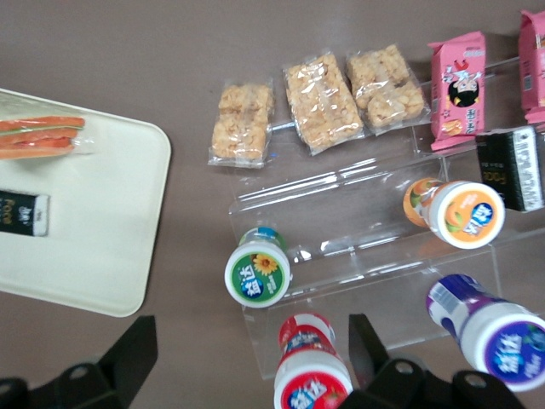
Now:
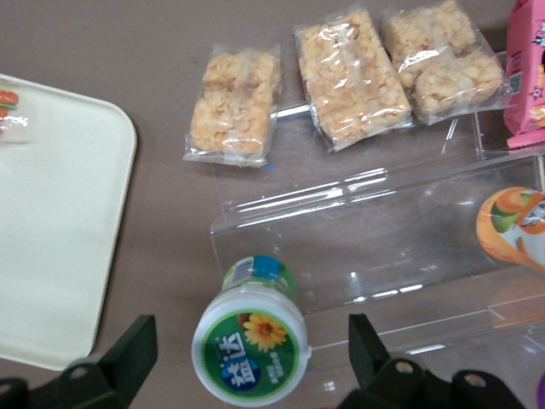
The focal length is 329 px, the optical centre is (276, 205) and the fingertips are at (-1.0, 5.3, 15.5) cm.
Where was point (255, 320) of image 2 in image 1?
[259, 258]
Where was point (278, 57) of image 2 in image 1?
[271, 87]
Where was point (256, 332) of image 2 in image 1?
[260, 264]
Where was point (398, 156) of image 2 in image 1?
[359, 156]
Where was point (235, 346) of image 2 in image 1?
[249, 272]
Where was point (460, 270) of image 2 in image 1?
[394, 234]
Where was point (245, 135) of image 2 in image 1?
[250, 146]
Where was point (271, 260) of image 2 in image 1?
[269, 229]
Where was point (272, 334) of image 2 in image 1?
[269, 265]
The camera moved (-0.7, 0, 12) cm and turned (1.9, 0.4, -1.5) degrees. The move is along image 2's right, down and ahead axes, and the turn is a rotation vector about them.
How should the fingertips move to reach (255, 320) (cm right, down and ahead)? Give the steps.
In image 1: (259, 258)
Lens distortion: small
With the camera's turn undone = (259, 258) rotated by (-1.9, -0.4, 1.5) degrees = (255, 269)
Parallax in y = 269 - 320 = -51 px
Pixels from centre = 269 - 205 = 64 px
Depth = (focal length · move down - pixels from centre · move ahead) / parallax = (329 · 0 - 64 · 12) / (-51) = (0 - 768) / (-51) = -768 / (-51) = 15.1 cm
Right of the camera = (x - centre x) · depth / focal length = (255 - 276) · 15.1 / 329 = -1.0 cm
Down from the camera = (y - centre y) · depth / focal length = (320 - 205) · 15.1 / 329 = 5.3 cm
Offset = (right, down, depth) - fingertips = (-1.0, 5.3, 15.1) - (-1.0, 5.3, 15.5) = (0.0, 0.0, -0.4) cm
Between the fingers? yes
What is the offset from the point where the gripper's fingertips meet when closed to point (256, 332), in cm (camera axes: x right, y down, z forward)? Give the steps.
In image 1: (260, 264)
Lens distortion: small
With the camera's turn undone = (260, 264) rotated by (-1.9, -0.4, 1.5) degrees = (256, 275)
Parallax in y = 275 - 332 = -57 px
Pixels from centre = 275 - 205 = 70 px
Depth = (focal length · move down - pixels from centre · move ahead) / parallax = (329 · 0 - 70 · 12) / (-57) = (0 - 840) / (-57) = -840 / (-57) = 14.7 cm
Right of the camera = (x - centre x) · depth / focal length = (256 - 276) · 14.7 / 329 = -0.9 cm
Down from the camera = (y - centre y) · depth / focal length = (332 - 205) · 14.7 / 329 = 5.7 cm
Offset = (right, down, depth) - fingertips = (-0.9, 5.7, 14.7) - (-1.0, 5.3, 15.5) = (0.1, 0.4, -0.8) cm
Between the fingers? yes
